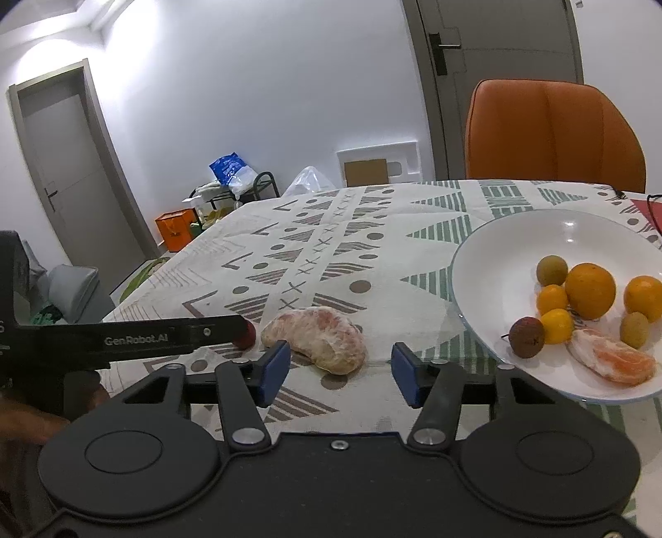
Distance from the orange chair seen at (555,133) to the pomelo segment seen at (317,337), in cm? About 70.7 centimetres.
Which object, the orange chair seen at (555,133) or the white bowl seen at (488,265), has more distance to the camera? The orange chair.
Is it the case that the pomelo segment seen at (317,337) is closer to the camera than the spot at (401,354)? No.
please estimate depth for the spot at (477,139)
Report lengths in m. About 0.538 metres.
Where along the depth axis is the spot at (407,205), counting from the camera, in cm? About 39.1 centimetres.
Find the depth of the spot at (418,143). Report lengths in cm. About 150.8 centimetres.
